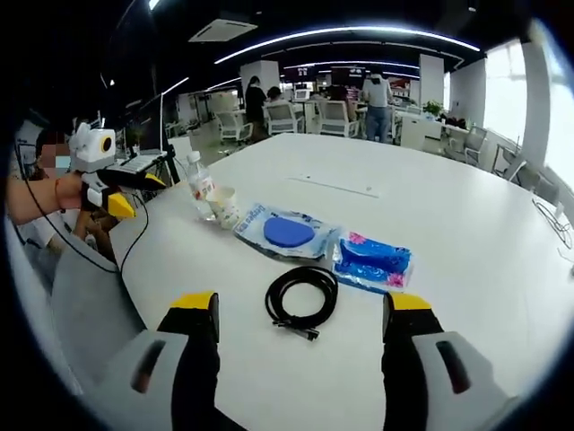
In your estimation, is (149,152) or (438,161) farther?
(438,161)

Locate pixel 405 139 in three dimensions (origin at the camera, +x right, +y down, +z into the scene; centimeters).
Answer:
(176.2, -113.4, 257.2)

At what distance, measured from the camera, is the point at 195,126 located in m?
4.80

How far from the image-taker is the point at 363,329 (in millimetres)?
217

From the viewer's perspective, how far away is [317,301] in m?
0.27

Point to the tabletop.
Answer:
[466,224]

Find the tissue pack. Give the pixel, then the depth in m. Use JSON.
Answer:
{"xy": [374, 257], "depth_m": 0.294}

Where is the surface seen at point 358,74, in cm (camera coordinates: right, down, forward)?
(105.9, -234.8, 257.4)

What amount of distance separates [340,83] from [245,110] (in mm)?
1923

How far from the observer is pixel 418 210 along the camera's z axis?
0.43m

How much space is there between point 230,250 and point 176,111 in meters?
5.97

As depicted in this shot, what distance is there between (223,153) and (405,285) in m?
3.88

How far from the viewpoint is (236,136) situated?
3083mm

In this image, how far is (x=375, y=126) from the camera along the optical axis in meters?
2.51

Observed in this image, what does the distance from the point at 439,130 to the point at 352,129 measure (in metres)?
3.16

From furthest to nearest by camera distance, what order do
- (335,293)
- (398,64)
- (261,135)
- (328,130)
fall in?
(398,64), (261,135), (328,130), (335,293)

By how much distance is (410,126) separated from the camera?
2423 mm

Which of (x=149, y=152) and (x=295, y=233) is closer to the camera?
(x=295, y=233)

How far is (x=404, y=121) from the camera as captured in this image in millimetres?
2433

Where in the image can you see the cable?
(302, 298)
